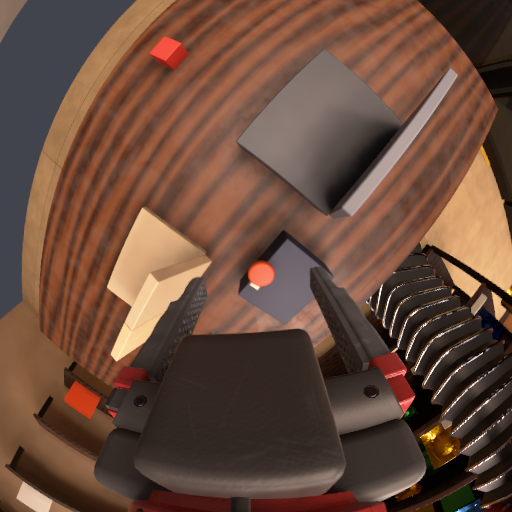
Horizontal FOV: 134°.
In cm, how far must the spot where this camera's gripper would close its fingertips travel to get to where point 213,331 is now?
11.6

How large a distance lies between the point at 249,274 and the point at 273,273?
0.128 ft

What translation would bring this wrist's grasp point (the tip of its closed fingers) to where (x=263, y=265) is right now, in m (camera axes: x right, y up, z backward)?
(0.011, 0.005, -0.182)

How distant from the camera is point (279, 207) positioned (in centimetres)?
40.1

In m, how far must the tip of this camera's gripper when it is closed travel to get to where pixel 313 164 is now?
0.219

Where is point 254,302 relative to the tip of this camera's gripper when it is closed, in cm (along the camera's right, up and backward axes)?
(-0.4, -6.8, -24.1)

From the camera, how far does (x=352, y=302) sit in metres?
0.109

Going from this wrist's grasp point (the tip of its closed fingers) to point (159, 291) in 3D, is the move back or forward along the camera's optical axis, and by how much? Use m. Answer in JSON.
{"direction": "forward", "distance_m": 0.124}

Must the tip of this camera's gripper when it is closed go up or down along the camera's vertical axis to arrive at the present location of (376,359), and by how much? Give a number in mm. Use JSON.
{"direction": "down", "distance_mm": 19}

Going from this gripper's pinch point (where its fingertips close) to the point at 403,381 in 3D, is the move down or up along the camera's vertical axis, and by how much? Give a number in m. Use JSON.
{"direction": "down", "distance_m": 0.024}

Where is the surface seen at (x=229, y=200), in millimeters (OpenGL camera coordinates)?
(-49, 103, -397)

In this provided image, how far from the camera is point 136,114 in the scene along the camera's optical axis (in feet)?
1.068

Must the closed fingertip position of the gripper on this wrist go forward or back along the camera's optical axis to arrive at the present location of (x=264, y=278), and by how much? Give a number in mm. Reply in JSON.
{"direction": "forward", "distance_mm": 190}

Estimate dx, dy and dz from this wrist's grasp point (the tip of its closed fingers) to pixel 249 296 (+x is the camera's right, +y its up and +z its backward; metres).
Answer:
(-0.013, -0.055, -0.236)

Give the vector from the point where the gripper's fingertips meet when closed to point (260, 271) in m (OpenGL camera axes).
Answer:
(0.006, -0.005, -0.186)

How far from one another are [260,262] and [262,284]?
3.9cm

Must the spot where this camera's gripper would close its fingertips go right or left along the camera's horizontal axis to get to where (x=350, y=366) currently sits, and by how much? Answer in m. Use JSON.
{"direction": "right", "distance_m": 0.040}

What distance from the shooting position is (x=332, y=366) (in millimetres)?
1560

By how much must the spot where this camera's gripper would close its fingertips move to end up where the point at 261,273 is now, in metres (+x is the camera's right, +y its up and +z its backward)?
(0.008, -0.008, -0.187)

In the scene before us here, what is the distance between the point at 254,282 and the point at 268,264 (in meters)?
0.039
